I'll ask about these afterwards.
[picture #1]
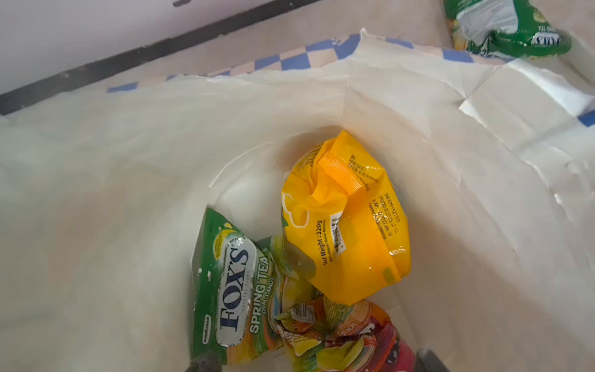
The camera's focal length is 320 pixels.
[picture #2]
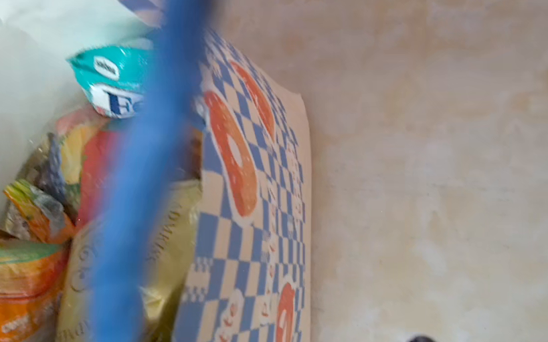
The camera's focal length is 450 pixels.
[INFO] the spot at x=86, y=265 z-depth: 24.6 centimeters
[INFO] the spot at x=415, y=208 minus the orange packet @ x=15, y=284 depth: 13.0 centimeters
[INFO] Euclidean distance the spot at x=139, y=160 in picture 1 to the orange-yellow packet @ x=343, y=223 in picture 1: 16.2 centimeters
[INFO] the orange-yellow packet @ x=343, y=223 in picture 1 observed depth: 27.4 centimeters
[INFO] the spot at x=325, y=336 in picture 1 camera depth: 30.8 centimeters
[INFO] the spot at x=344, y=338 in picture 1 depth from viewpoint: 30.0 centimeters
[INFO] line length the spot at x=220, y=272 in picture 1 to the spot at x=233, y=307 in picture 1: 3.6 centimeters
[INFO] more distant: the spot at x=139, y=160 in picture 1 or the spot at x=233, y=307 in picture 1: the spot at x=233, y=307 in picture 1
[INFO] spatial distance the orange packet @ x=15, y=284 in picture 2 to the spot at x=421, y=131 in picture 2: 31.1 centimeters
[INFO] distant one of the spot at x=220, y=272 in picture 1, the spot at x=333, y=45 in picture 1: the spot at x=220, y=272 in picture 1
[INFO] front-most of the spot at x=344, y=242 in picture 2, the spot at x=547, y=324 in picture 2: the spot at x=547, y=324 in picture 2
